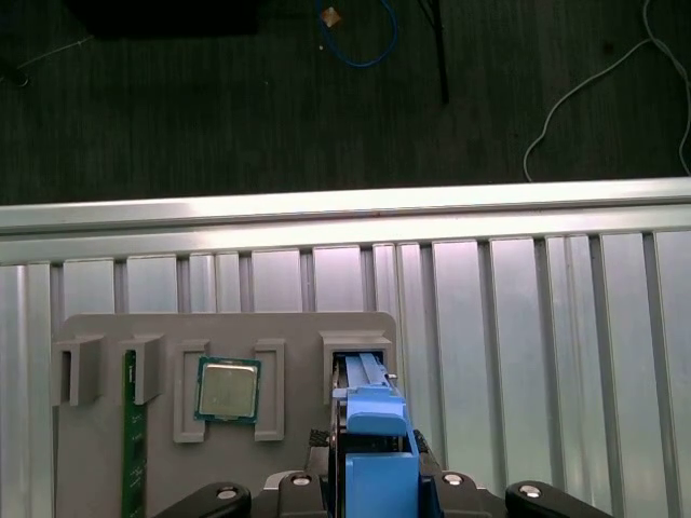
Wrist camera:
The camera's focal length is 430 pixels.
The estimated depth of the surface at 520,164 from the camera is 116.3 cm.
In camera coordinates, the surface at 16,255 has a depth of 26.6 cm.
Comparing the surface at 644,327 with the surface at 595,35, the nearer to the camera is the surface at 644,327.
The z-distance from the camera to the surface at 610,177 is 118.0 cm.
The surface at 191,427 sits 25.2 cm from the camera.
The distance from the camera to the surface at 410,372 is 27.8 cm.
